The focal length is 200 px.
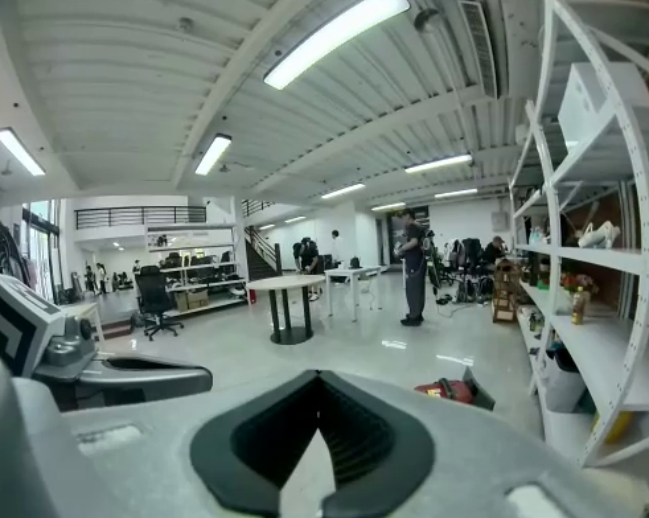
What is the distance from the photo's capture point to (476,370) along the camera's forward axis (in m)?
1.305

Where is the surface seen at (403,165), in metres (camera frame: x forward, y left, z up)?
(4.133, -1.763, 2.093)

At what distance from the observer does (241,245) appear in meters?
4.541

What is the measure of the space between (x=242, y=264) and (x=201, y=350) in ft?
8.923

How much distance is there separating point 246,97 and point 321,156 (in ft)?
5.308

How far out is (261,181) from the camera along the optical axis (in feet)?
14.403

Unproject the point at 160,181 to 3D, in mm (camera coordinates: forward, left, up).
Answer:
(3227, 3257, 1605)

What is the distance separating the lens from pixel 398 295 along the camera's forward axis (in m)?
4.114

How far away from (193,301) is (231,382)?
254.8cm

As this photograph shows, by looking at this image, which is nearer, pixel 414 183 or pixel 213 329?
pixel 213 329

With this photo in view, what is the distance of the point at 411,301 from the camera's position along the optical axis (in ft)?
8.108

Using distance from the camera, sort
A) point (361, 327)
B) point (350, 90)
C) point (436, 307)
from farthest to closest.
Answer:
1. point (436, 307)
2. point (361, 327)
3. point (350, 90)

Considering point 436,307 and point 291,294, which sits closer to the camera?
point 436,307

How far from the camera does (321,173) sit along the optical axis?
436.7cm

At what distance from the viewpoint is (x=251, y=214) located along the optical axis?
525.0cm

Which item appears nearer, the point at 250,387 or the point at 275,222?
the point at 250,387

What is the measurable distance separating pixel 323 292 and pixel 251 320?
2.139m

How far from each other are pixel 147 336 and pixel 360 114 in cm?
451.8

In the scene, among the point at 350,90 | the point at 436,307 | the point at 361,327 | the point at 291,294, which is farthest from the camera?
the point at 291,294

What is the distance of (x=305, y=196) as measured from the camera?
16.860 feet

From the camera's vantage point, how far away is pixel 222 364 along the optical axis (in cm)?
175.5

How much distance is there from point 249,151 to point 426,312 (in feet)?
12.816

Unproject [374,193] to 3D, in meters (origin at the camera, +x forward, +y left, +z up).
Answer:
(5.368, -1.387, 1.819)
